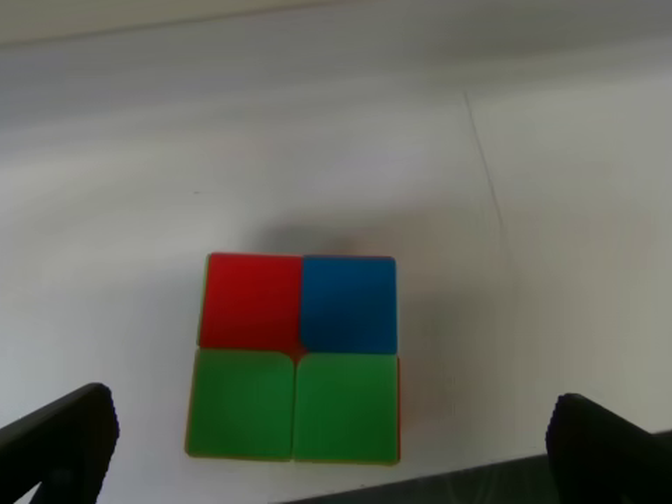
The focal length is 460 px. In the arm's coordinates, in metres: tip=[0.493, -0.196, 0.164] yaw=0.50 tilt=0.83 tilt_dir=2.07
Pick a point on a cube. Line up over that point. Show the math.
Cube: pixel (270, 389)
Spot straight below the gripper: (333, 399)
Gap right in the image ≈ -0.016 m
Gap up in the image ≈ 0.002 m
Image right, in the arm's axes = (cos(yaw), sin(yaw)) = (cos(0.50), sin(0.50)) = (0.878, 0.479)
Image up, in the arm's axes = (-sin(yaw), cos(yaw)) = (-0.479, 0.878)
Move = gap right * image right + gap up * image up = -0.016 * (0.878, 0.479) + 0.002 * (-0.479, 0.878) = (-0.015, -0.006) m
New position = tip + move = (0.493, -0.196) + (-0.015, -0.006) = (0.478, -0.202) m
Distance to move = sqrt((-0.015)^2 + (-0.006)^2) = 0.016 m
Lined up before the move (within 0.02 m)? 0.016 < 0.02, so yes
